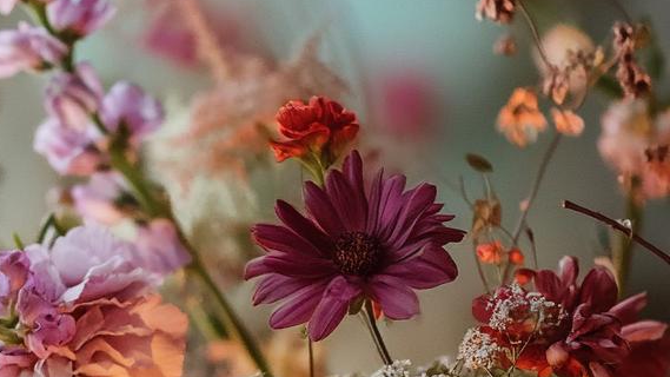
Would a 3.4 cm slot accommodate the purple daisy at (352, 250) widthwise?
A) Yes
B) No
B)
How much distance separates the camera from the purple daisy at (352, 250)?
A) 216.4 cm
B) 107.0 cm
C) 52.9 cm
B)
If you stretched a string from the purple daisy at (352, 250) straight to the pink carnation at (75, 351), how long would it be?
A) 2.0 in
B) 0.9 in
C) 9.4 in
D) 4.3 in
D)
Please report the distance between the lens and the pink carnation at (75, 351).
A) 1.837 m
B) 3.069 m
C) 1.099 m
C)
